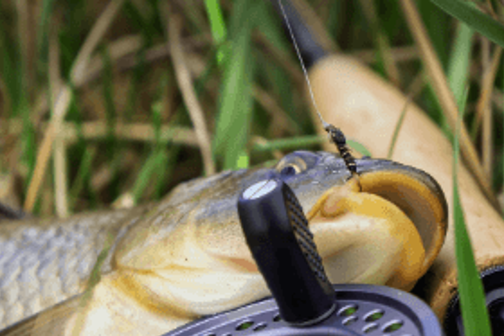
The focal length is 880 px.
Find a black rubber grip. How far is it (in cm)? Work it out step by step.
Pixel: (285, 252)
Edges: (256, 184), (315, 322)
Apparent span = √((315 − 256)² + (322 − 184)²) = 150 px
Physical span ≈ 2.5 cm
Distance = focal length × physical span / apparent span = 880 × 2.5 / 150 = 14.7 cm
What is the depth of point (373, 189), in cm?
16.8
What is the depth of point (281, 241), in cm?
14.2
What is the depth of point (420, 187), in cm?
16.6
